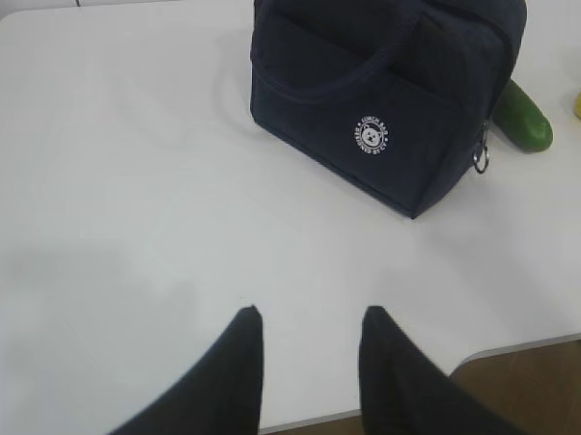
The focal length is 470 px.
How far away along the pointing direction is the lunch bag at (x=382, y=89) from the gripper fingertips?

0.286 m

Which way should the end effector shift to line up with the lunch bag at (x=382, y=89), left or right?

Right

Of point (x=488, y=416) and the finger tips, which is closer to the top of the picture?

The finger tips

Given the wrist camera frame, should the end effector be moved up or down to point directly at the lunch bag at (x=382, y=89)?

Up

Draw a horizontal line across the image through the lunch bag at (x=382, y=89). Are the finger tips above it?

No

